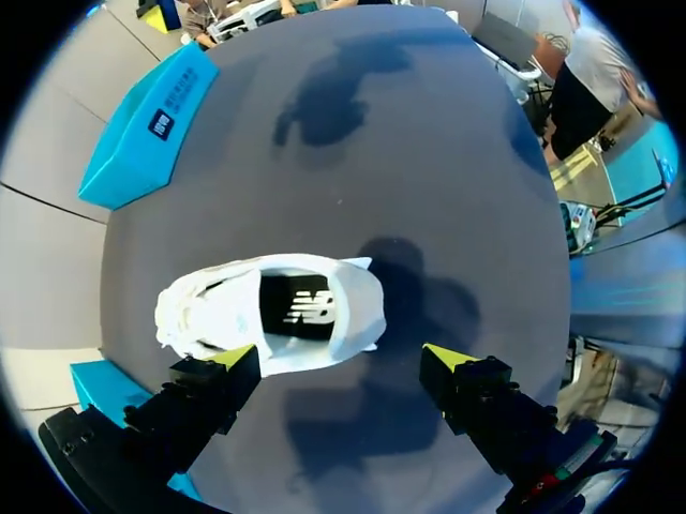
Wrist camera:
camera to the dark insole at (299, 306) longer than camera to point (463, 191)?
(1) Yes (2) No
2
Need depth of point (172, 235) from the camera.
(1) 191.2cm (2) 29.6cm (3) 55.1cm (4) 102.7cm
2
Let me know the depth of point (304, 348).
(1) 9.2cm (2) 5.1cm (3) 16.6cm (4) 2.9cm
3
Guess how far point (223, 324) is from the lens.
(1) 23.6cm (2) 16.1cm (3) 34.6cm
2
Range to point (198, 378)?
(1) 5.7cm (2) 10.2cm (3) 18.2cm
1
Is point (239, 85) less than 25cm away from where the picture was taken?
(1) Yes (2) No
2
